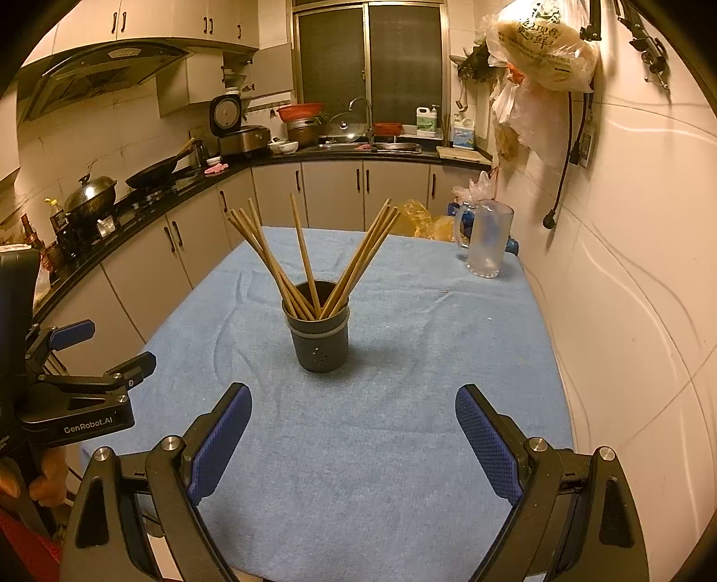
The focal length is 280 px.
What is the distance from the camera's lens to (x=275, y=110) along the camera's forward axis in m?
1.645

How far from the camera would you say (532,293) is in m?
0.488

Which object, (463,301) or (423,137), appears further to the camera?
(423,137)

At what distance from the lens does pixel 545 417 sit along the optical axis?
28.6 centimetres

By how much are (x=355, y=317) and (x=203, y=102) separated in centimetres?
180.6

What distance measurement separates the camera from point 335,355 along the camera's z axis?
35.6 centimetres

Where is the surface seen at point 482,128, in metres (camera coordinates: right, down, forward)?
(0.756, -1.055, 1.219)

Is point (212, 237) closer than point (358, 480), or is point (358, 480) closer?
point (358, 480)

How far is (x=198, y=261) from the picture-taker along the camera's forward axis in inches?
48.54

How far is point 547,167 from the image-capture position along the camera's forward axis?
22.85 inches

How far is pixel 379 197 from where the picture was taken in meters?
1.482

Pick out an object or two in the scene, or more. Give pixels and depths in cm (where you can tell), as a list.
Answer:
- chopsticks (309, 264)
- table (403, 448): 28.1 cm
- dark holder (319, 340): 32.6 cm

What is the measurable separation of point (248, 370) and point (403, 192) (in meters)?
1.364

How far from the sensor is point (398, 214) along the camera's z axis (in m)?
0.276

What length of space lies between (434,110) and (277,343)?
1914 mm

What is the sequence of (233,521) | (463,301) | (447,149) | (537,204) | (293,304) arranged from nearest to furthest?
(233,521) → (293,304) → (463,301) → (537,204) → (447,149)

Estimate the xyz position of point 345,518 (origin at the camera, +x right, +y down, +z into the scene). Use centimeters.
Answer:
(-0.8, 21.3, 22.1)

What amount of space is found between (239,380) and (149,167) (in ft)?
4.929
